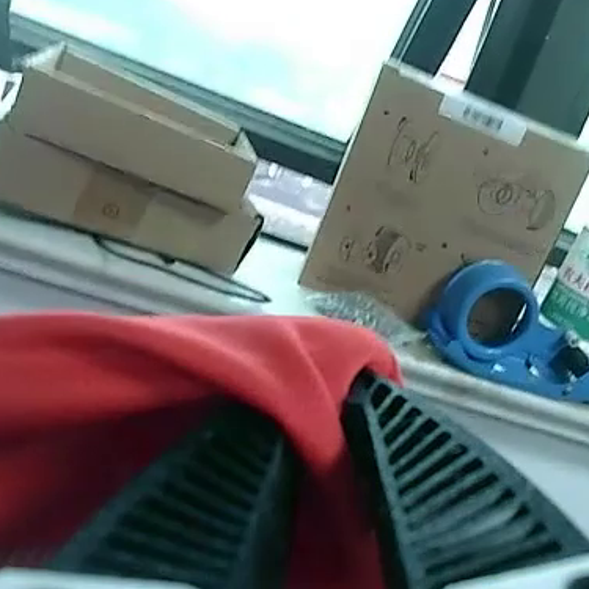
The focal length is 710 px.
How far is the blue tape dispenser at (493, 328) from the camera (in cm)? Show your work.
Actual span ≈ 14.3 cm
Endpoints: (449, 280), (558, 398)
Span in pixels = √((558 - 449)² + (398 - 280)²) = 161 px
Distance = focal length × actual span / span in pixels = 710 × 14.3 / 161 = 63.1 cm
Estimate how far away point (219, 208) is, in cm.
54.3
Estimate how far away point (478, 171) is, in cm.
62.3
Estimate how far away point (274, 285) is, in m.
0.60
